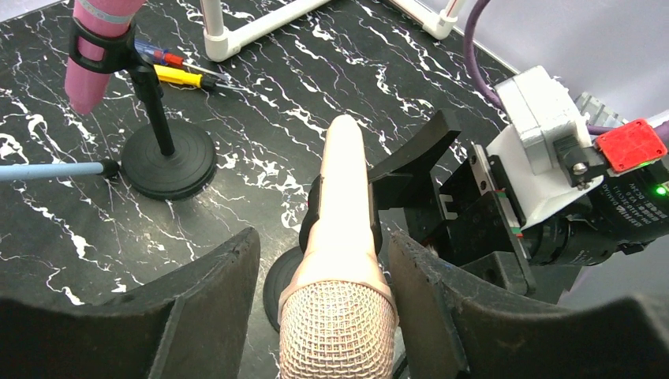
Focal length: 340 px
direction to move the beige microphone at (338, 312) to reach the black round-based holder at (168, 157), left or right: left
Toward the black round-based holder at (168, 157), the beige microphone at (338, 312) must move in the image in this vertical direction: up.
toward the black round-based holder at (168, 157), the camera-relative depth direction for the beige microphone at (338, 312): farther
